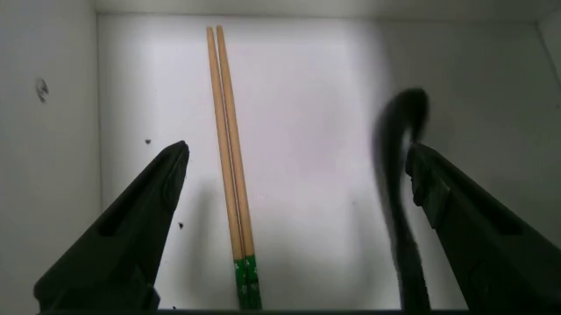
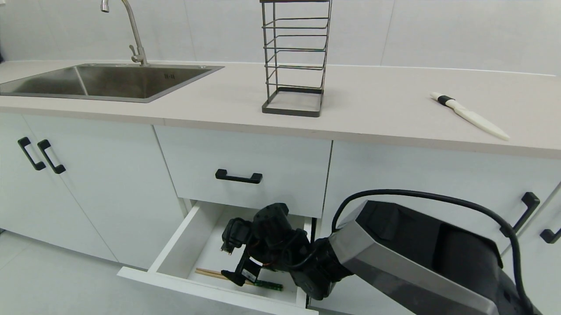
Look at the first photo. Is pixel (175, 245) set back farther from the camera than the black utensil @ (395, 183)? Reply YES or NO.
NO.
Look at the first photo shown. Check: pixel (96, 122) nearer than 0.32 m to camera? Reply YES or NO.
YES.
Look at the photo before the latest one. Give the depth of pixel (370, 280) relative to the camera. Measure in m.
0.185 m.
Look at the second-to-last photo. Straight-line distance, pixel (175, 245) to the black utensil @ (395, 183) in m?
0.152 m.
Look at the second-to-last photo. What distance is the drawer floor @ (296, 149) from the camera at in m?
0.198 m.
